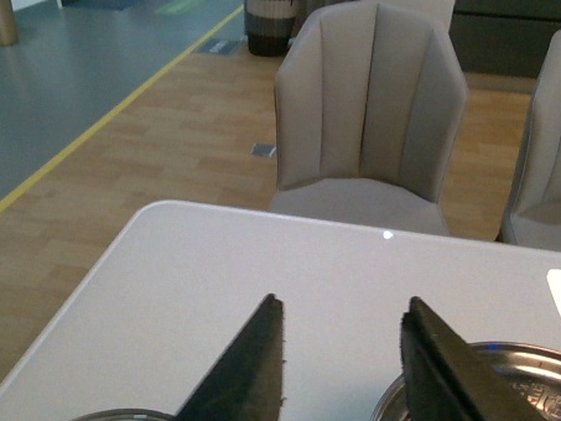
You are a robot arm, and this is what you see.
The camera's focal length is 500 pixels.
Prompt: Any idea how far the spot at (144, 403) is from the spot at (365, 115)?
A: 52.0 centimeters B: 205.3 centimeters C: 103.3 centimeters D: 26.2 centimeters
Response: C

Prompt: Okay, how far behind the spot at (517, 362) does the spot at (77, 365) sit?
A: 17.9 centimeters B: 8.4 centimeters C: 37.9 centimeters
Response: A

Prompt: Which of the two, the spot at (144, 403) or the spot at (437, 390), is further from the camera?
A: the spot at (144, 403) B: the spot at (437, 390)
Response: A

